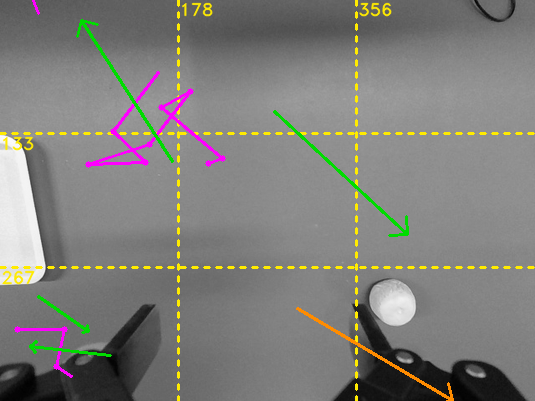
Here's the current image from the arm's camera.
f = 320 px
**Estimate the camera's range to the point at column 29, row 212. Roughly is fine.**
56 centimeters, roughly.

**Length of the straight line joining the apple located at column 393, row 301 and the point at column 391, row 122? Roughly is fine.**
About 30 centimeters.

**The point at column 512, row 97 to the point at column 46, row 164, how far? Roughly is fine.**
Roughly 81 centimeters.

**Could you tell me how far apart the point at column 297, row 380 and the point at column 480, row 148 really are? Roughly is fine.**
Roughly 55 centimeters.

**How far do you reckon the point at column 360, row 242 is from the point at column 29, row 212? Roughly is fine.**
The distance is about 59 centimeters.

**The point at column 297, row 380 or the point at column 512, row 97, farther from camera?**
The point at column 297, row 380 is farther.

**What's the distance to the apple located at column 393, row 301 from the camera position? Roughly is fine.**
Looks like 54 centimeters.

